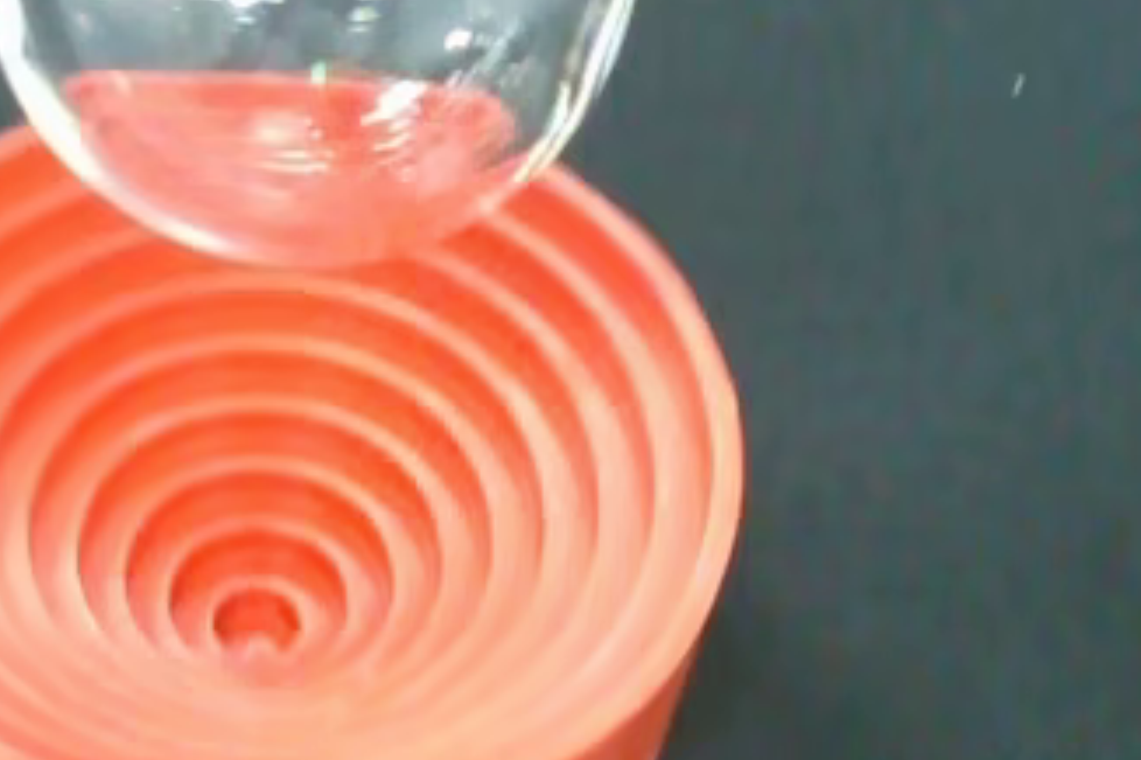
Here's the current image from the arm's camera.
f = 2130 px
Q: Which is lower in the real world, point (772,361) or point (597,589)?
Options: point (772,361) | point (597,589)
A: point (772,361)
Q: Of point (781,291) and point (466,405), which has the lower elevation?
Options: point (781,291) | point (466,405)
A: point (781,291)
